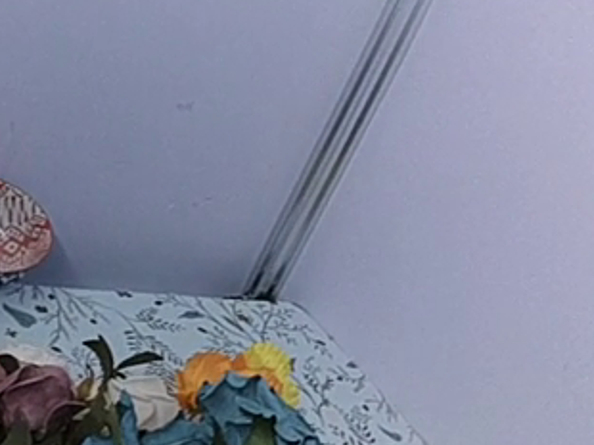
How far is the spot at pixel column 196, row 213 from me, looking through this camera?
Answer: 69.5 cm
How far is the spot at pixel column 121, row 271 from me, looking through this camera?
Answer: 67.8 cm
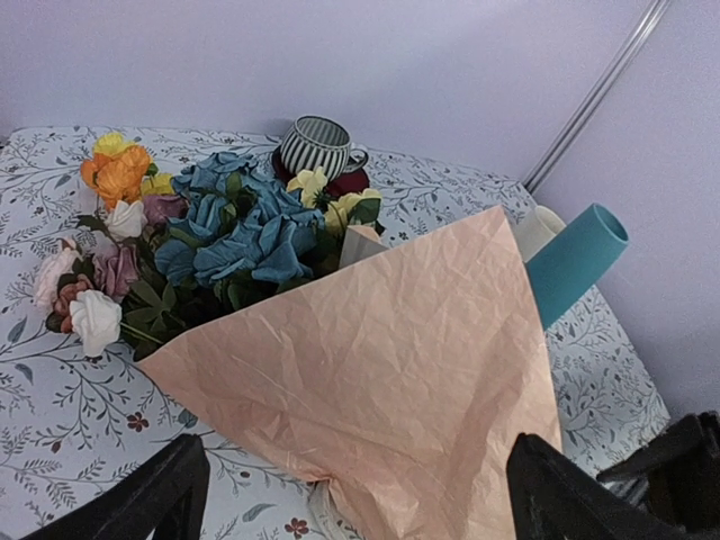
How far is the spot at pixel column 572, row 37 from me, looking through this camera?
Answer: 61.2 cm
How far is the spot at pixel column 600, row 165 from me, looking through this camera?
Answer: 78.0 cm
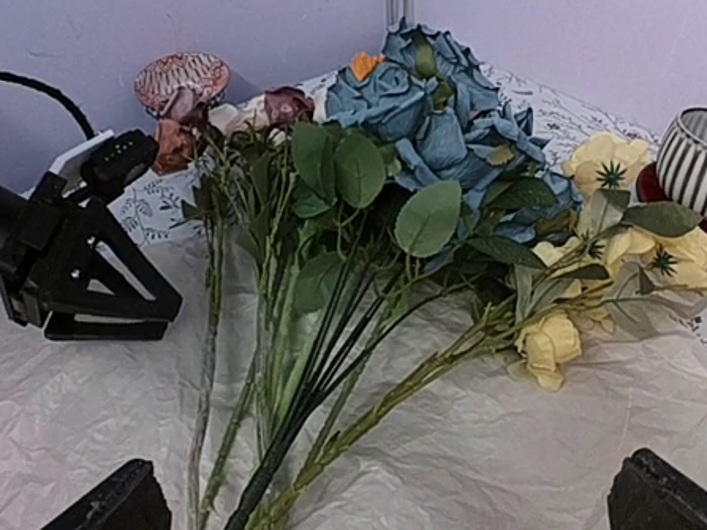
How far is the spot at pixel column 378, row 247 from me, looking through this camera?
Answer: 32.4 cm
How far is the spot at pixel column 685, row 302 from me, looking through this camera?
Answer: 33.5 cm
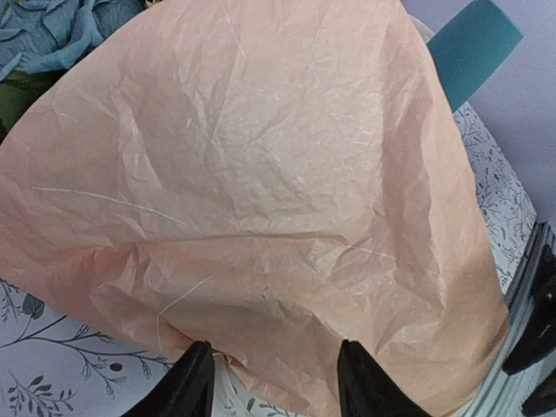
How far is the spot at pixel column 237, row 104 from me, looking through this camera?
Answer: 11.0 cm
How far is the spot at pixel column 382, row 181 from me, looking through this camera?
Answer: 14.2 cm
